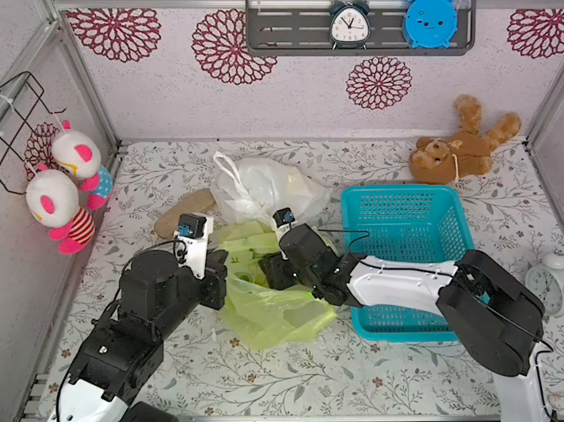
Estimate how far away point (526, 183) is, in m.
1.148
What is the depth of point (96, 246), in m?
1.034
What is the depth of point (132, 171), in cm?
117.6
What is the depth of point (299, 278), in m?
0.794
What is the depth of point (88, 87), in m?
1.111
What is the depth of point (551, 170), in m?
1.224
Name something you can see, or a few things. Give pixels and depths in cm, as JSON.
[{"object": "black wire rack", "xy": [1, 138], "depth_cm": 76.9}, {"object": "brown teddy bear", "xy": [434, 162], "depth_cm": 107.5}, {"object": "dark green alarm clock", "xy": [349, 22], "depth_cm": 91.5}, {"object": "blue alarm clock", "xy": [430, 15], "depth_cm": 91.7}]
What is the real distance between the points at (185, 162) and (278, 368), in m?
0.600
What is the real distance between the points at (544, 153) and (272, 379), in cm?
97.0
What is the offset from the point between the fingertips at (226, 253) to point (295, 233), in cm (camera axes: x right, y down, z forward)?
11.6, -3.3, 0.0
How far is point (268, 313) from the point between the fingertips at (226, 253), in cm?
12.3
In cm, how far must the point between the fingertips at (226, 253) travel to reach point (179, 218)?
14.5
